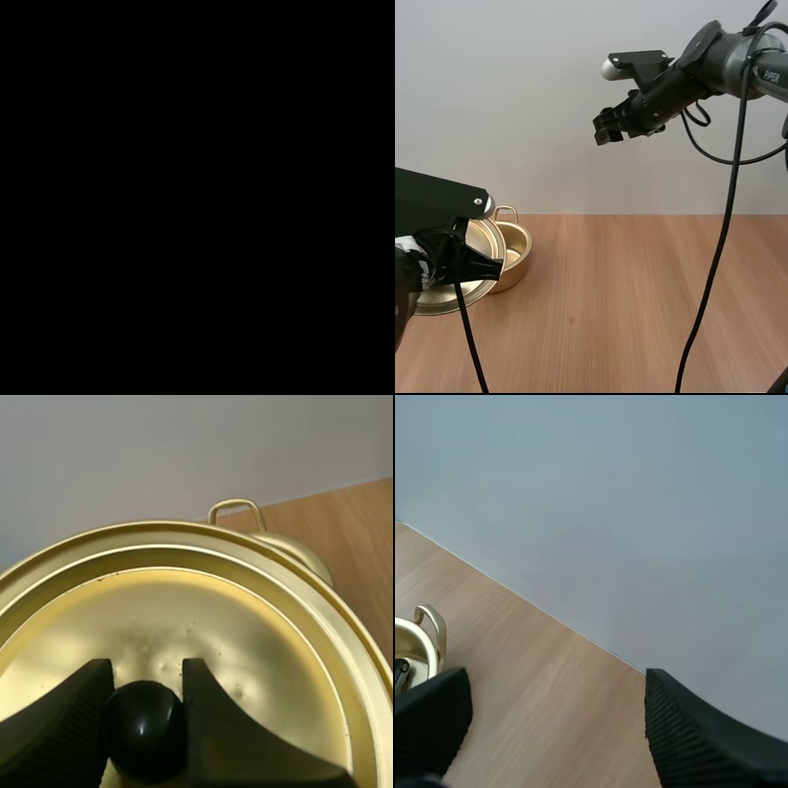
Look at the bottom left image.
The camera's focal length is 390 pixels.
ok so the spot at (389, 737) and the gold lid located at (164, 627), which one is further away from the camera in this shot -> the gold lid located at (164, 627)
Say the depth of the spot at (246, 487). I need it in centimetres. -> 48 cm
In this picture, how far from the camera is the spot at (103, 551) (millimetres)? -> 159 mm
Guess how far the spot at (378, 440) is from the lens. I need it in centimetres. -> 43 cm
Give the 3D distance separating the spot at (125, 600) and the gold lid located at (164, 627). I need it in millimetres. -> 20 mm
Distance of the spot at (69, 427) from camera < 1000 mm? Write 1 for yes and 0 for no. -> 1
